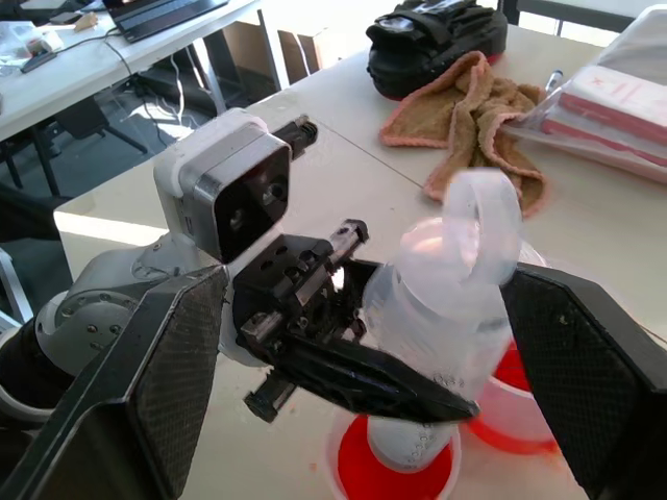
What is the depth value of the point at [357, 320] in millimeters? Digits only.
187
What is the depth value of the point at [618, 140] in millimeters? Digits only.
412
What is the depth value of the point at [571, 125] in millimeters? Digits only.
444
What is the depth value of the point at [451, 66] in millimeters? Digits only.
584
What is the depth value of the point at [224, 230] in millimeters? Digits only.
144
What is the depth value of the point at [608, 353] in millimeters? Digits only.
63
